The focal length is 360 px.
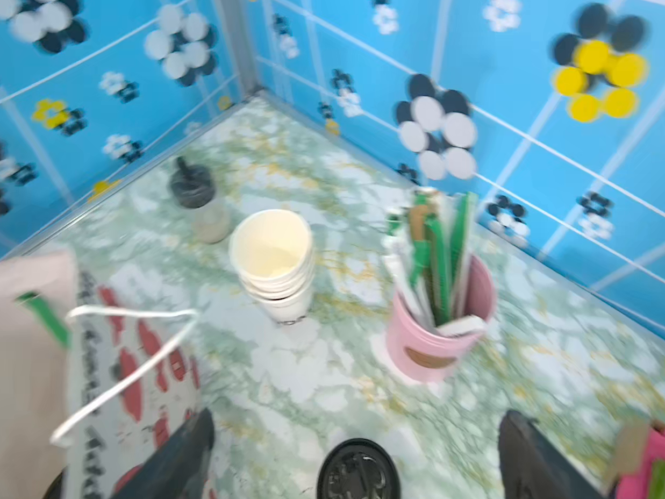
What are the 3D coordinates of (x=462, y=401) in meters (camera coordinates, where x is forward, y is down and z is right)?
(0.464, 0.180, 0.167)

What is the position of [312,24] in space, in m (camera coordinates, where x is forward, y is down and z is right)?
(0.604, -0.367, -0.033)

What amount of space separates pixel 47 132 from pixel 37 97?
0.06m

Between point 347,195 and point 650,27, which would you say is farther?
point 347,195

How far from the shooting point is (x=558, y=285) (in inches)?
20.90

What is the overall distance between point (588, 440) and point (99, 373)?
51.5 centimetres

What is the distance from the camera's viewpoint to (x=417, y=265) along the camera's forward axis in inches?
13.70

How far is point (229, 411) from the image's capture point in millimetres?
478

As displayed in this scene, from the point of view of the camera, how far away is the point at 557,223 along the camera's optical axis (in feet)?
1.68

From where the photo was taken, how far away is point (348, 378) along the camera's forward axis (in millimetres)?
488

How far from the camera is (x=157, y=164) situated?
28.05 inches

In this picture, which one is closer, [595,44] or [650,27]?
[650,27]

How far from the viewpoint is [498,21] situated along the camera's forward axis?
39.8 cm

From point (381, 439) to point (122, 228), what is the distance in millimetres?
519

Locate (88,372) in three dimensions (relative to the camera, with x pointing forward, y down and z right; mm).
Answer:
(254, 75, -160)

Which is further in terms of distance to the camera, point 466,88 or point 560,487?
point 466,88

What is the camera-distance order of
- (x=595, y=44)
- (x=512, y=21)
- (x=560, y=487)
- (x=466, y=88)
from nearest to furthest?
(x=560, y=487)
(x=595, y=44)
(x=512, y=21)
(x=466, y=88)

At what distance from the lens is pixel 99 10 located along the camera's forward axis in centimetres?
56.4

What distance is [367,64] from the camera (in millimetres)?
576

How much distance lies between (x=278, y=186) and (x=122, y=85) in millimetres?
326

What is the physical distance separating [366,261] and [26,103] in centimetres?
57.2

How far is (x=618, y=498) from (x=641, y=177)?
329 mm

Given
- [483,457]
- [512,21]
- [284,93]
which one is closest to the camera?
[512,21]
